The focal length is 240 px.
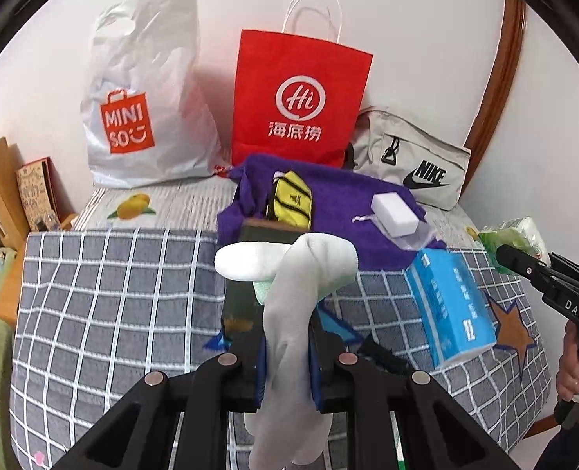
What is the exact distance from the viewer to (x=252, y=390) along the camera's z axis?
6.2cm

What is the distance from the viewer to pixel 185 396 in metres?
0.06

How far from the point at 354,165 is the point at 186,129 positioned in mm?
371

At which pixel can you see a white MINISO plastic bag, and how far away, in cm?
[141,108], 25.4 cm

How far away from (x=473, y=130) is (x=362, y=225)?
2.022 feet

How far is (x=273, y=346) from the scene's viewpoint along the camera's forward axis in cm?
8.8

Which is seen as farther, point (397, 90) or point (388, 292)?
point (397, 90)

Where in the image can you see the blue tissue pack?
(450, 313)

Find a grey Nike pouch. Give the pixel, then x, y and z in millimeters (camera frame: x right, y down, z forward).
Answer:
[410, 160], at (259, -164, 453)

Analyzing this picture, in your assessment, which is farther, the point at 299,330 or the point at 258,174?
the point at 258,174

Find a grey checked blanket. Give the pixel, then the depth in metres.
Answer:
(94, 293), 0.212 metres

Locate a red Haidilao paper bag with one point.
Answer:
(296,101)

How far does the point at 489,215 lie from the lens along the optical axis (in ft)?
1.90

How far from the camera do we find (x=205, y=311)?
0.765 ft

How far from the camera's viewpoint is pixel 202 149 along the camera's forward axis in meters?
0.37

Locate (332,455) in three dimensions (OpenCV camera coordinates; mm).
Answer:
(41, 200, 147)

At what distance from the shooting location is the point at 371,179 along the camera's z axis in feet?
1.51

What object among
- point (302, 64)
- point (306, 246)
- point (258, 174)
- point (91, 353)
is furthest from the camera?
point (258, 174)

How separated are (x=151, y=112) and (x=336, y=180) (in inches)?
13.75

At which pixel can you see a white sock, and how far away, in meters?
[290,293], 0.100 meters

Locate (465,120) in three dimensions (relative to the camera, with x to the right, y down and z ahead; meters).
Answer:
(0.561, -0.379, 0.551)

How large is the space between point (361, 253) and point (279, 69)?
0.32 m

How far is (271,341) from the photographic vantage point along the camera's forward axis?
0.292 ft
